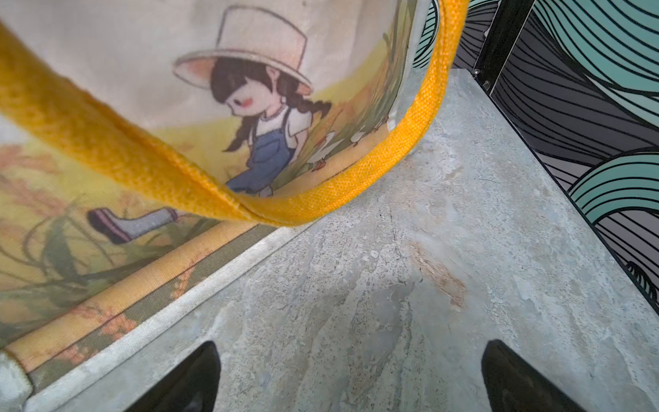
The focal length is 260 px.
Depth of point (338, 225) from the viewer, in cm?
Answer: 21.8 centimeters
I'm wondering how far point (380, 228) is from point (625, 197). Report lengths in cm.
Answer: 24.4 centimeters
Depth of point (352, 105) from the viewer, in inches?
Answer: 7.0 inches
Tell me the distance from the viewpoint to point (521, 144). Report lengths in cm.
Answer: 30.7 centimeters
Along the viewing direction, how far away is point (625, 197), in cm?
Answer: 23.7 centimeters
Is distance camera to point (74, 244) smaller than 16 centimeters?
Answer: Yes
